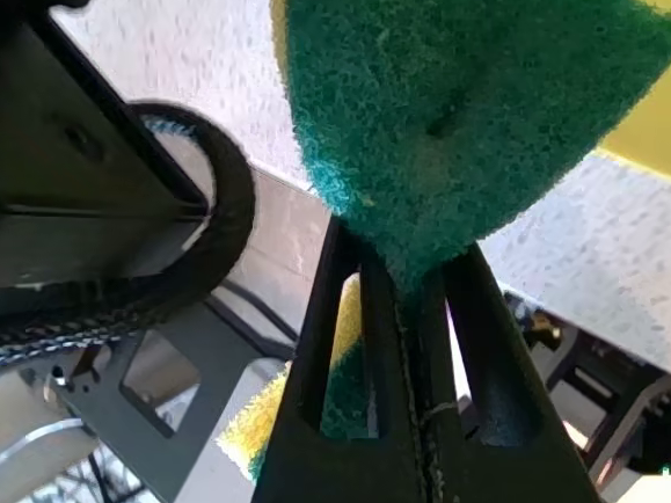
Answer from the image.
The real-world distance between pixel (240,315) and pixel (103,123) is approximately 33 cm.
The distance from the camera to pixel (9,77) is 12 cm.
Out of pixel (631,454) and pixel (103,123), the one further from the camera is pixel (631,454).
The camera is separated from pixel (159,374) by 50 cm.
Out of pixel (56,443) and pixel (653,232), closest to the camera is pixel (653,232).
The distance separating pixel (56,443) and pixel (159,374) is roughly 156 cm.
